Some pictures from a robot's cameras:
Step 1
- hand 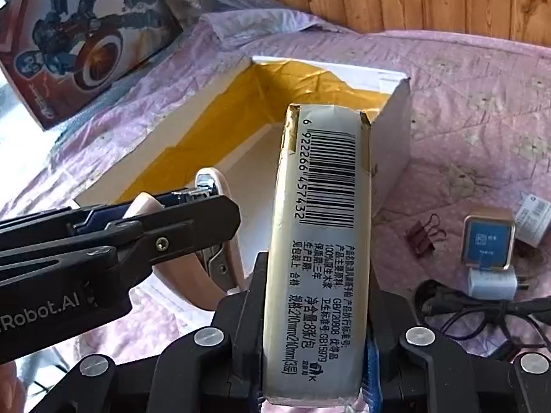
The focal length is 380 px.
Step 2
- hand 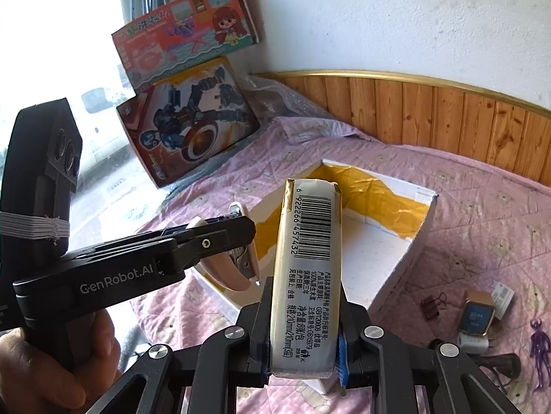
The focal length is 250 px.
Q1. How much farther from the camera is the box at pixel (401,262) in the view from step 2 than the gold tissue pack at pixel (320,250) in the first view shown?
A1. 6.8 in.

